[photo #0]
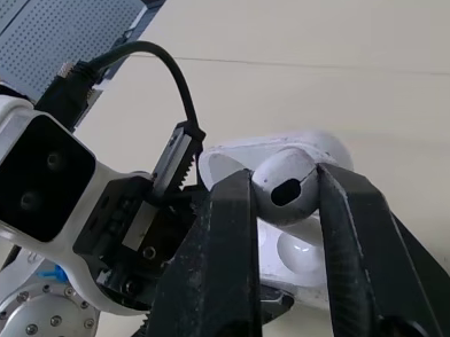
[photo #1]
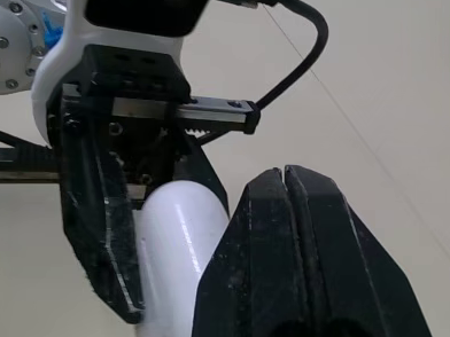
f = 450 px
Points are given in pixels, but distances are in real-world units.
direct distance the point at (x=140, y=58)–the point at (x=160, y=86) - 16mm
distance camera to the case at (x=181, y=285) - 86mm
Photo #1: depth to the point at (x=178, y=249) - 94mm
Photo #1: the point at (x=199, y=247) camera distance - 94mm
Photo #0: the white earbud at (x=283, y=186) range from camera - 95mm
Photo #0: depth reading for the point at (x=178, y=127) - 210mm
